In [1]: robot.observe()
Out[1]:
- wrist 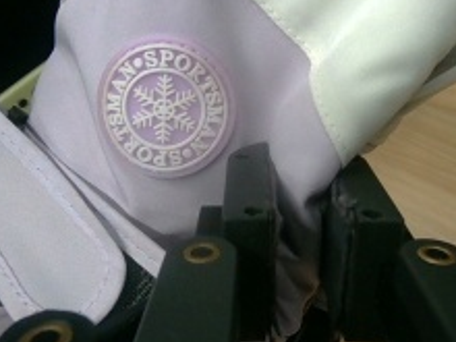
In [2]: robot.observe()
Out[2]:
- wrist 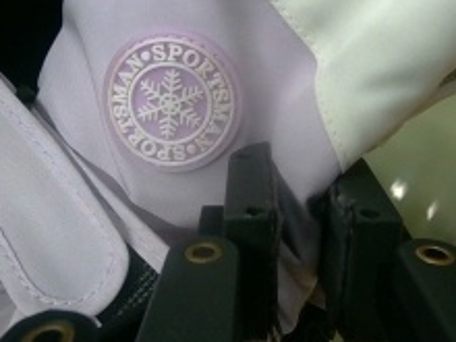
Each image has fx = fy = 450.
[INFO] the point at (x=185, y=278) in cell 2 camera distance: 6.5 cm
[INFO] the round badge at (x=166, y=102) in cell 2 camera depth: 9.2 cm
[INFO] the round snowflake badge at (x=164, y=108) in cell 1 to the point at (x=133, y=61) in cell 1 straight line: 1.1 cm
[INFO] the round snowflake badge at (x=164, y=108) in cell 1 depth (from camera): 9.4 cm
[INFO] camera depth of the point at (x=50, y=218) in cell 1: 9.5 cm
